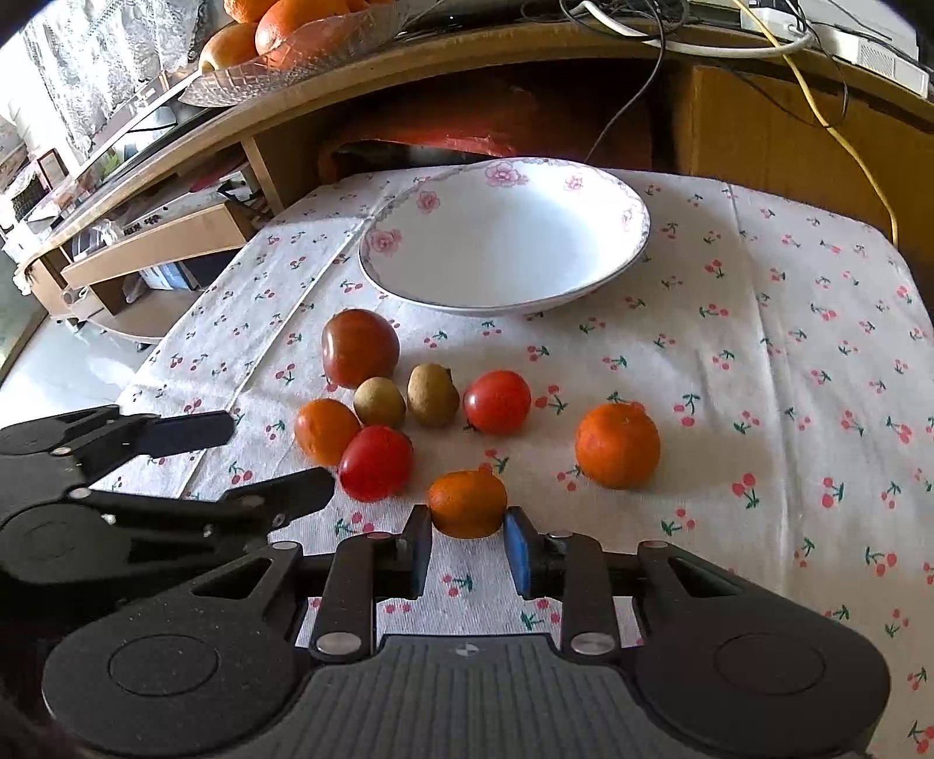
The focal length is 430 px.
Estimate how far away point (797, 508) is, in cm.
14.1
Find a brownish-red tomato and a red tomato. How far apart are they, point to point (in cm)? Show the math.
Brownish-red tomato: pixel (358, 341), depth ≈ 20.7 cm
Red tomato: pixel (497, 401), depth ≈ 18.4 cm
Offset across the image ≈ 7.3 cm
Depth offset = 20.7 − 18.4 = 2.3 cm
Straight-line distance = √(offset across the image² + depth offset²) = √(7.3² + 2.3²) = 7.7 cm
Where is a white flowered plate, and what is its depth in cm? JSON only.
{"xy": [501, 235], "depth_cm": 28.2}
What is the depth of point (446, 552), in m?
0.171
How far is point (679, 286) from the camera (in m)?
0.230
